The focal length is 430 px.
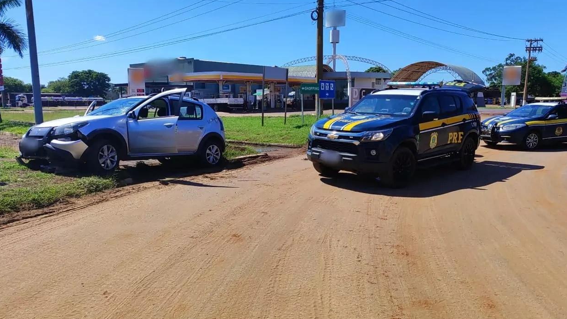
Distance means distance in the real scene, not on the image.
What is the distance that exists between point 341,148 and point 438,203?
1.94m

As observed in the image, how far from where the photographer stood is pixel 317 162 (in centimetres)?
837

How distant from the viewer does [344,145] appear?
7.82m

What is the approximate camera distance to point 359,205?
6724 mm

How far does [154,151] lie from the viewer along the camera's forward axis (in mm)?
9373

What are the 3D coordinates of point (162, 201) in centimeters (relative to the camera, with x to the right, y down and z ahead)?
(-191, 66, 678)

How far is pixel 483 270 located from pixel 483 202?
2961 millimetres

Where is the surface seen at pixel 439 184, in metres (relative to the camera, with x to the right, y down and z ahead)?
(3.09, 0.50, 8.52)

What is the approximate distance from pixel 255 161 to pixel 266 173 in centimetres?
196

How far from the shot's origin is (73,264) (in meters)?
4.27

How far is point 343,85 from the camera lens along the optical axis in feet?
212

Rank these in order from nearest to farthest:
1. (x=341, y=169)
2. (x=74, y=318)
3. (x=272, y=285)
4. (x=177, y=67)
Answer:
(x=74, y=318)
(x=272, y=285)
(x=341, y=169)
(x=177, y=67)

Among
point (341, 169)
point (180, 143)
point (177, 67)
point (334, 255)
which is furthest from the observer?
point (177, 67)

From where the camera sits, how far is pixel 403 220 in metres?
5.99

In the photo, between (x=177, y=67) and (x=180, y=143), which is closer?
(x=180, y=143)

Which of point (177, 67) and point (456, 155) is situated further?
point (177, 67)

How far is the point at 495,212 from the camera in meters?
6.45

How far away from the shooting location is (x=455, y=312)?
3.48 meters

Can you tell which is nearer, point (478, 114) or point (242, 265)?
point (242, 265)

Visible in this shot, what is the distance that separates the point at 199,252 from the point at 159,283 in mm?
788

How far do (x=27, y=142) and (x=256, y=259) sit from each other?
6585 millimetres

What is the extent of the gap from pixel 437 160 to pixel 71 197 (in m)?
7.06

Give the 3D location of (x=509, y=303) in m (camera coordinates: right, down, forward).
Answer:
(1.92, 1.22, 3.64)
